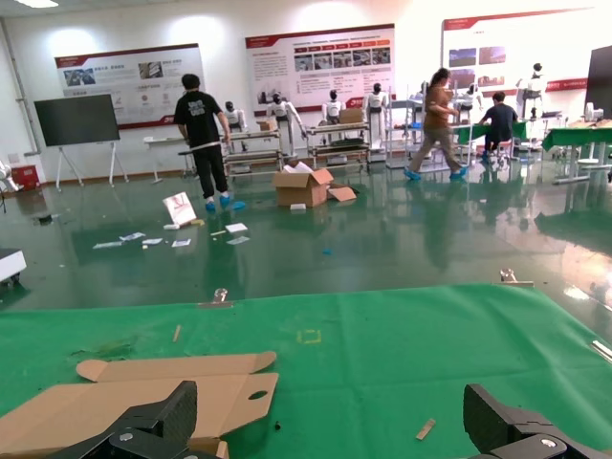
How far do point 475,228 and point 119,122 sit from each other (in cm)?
637.6

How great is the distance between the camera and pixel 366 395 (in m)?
0.486

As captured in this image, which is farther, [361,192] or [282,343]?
[361,192]

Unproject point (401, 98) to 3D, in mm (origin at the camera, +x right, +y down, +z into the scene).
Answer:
(1762, -2536, 7076)

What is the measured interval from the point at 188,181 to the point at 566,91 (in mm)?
6963

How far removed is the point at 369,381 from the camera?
20.13 inches

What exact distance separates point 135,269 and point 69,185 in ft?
17.693

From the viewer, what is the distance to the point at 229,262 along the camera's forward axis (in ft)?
10.361

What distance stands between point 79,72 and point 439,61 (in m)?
6.477

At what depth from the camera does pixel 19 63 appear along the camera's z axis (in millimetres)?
6485

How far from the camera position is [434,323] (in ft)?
2.078

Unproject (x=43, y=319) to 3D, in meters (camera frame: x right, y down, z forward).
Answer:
(-0.538, 0.179, 0.754)

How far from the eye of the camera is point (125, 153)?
7.067m

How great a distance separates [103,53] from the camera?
257.67 inches

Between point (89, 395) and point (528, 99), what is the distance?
7.741 m

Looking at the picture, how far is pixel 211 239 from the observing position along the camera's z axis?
3.763 m

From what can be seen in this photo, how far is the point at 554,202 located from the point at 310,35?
193.19 inches

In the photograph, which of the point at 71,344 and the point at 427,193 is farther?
the point at 427,193

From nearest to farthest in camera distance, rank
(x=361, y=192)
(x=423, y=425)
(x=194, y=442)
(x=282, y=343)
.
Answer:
1. (x=194, y=442)
2. (x=423, y=425)
3. (x=282, y=343)
4. (x=361, y=192)

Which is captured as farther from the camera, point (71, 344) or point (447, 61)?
point (447, 61)

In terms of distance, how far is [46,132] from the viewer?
677.7 cm

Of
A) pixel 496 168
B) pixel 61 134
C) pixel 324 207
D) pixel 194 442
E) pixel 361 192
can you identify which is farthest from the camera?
pixel 61 134

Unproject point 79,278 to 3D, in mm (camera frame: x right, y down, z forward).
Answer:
(-1853, 381, 3017)
